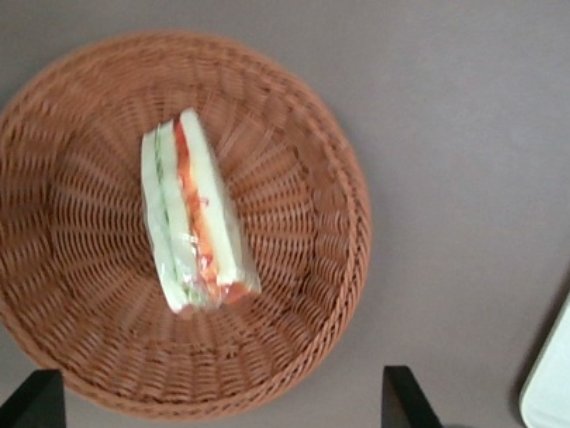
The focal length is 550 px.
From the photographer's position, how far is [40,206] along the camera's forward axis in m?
0.44

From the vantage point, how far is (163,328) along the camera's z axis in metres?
0.47

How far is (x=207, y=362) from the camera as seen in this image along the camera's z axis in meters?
0.46

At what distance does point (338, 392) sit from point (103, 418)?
211 mm

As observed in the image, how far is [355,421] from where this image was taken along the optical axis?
0.49 meters

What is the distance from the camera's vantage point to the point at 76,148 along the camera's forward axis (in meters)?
0.43

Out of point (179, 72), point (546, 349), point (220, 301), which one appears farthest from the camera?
point (546, 349)

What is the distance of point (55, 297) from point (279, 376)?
0.19 metres

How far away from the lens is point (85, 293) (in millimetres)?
457

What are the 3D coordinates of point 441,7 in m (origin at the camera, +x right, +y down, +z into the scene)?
(0.122, -0.161, 0.419)

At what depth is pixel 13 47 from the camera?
1.422 feet

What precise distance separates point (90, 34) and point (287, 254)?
235 millimetres

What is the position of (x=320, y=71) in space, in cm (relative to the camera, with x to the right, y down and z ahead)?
(2.8, -11.4, 43.0)

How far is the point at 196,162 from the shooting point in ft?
1.24

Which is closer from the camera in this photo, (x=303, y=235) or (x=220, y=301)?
(x=220, y=301)

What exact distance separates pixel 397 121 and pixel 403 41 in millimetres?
63

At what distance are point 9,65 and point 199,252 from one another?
239 millimetres

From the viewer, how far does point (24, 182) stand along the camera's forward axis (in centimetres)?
42.0

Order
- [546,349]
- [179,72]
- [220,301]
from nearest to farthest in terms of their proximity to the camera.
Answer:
[220,301] < [179,72] < [546,349]

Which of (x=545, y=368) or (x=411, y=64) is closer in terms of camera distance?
(x=411, y=64)

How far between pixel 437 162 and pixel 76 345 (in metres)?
0.33

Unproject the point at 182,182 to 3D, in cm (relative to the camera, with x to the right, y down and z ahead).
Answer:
(-7.0, -2.2, 37.2)

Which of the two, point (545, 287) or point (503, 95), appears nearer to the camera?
point (503, 95)
